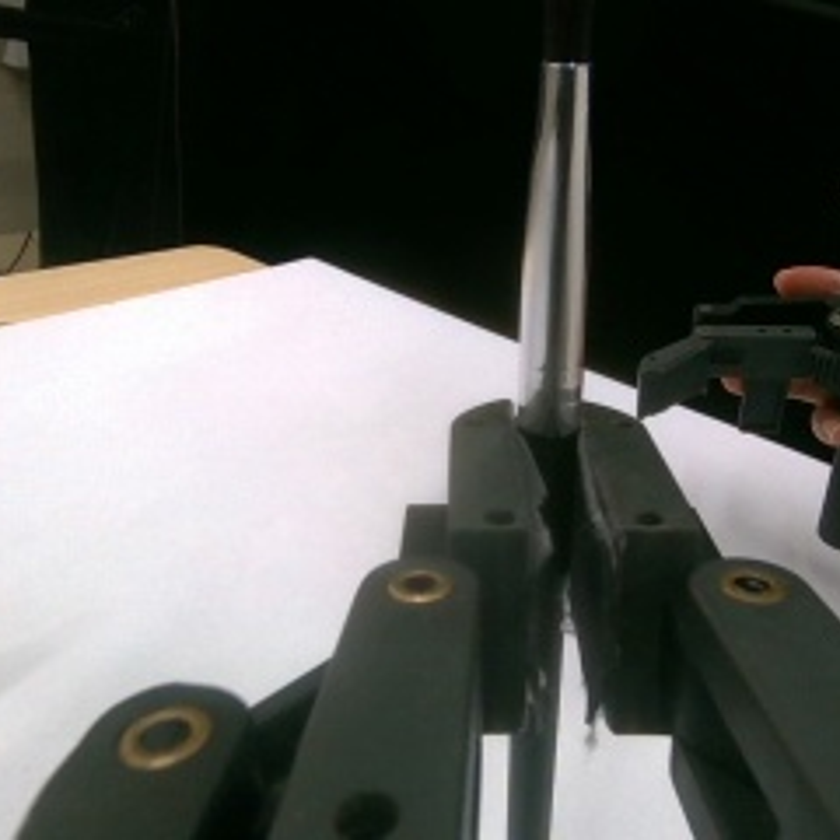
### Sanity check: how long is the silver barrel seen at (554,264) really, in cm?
4.3

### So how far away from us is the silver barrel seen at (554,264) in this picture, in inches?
3.5

